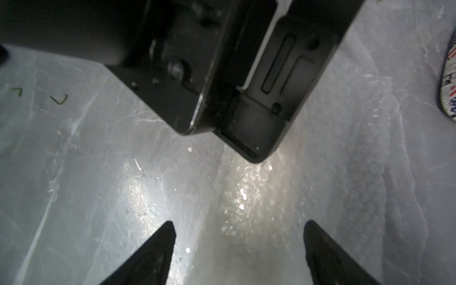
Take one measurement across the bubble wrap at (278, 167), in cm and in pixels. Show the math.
Physical size ≈ 18.8 cm
Edge pixels: (220, 164), (381, 175)
Size in pixels = sqrt((381 - 220)^2 + (175 - 164)^2) = 161 px
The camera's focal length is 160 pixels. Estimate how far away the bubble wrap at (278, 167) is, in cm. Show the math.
Depth = focal length * physical size / size in pixels = 160 * 18.8 / 161 = 18.7 cm
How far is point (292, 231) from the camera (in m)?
0.169
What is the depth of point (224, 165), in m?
0.171
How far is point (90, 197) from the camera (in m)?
0.154
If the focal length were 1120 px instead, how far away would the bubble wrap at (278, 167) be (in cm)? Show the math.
Depth = focal length * physical size / size in pixels = 1120 * 18.8 / 161 = 130.8 cm
